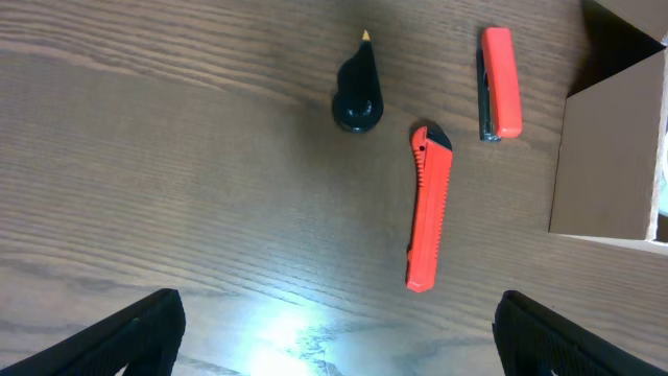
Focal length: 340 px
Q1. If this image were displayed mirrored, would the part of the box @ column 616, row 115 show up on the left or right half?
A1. Left.

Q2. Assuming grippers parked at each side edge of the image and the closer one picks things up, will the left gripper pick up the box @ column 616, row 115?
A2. No.

